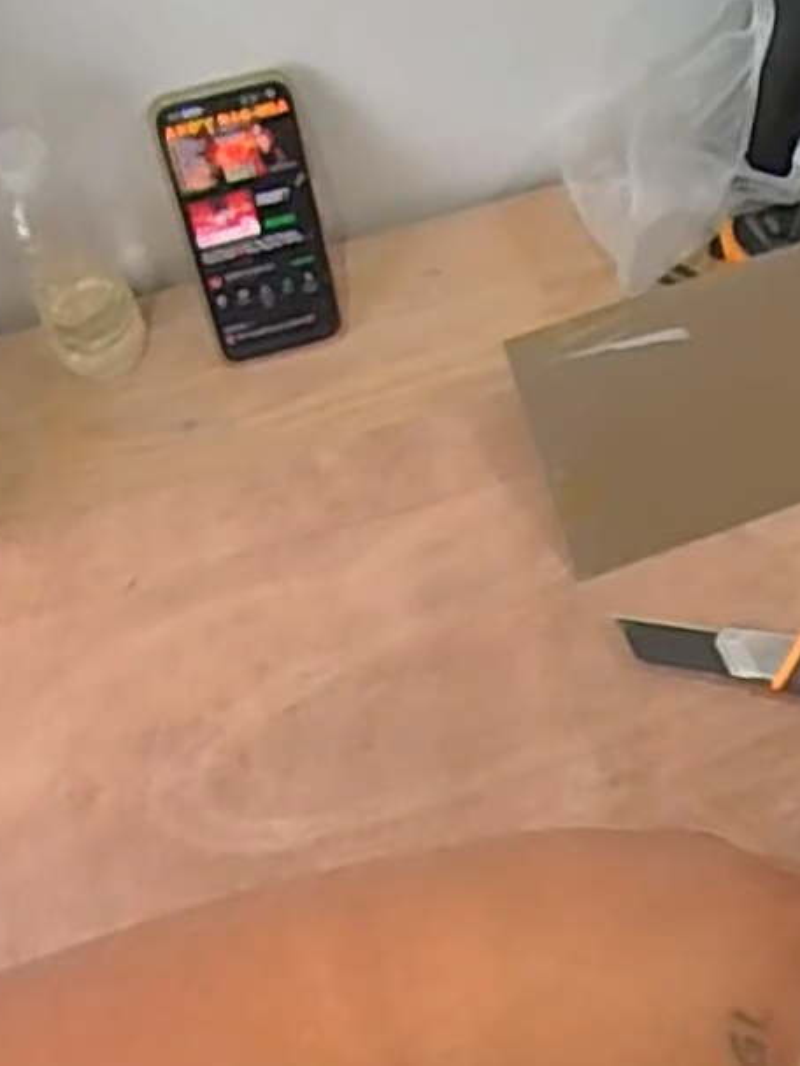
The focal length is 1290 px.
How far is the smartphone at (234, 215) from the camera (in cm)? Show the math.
Edge pixels: (215, 82), (283, 350)
True span parallel to the image plane: about 15.9 cm
Span in pixels = sqrt((283 - 215)^2 + (350 - 82)^2) = 276 px
Depth = focal length * true span / span in pixels = 1290 * 15.9 / 276 = 74.3 cm
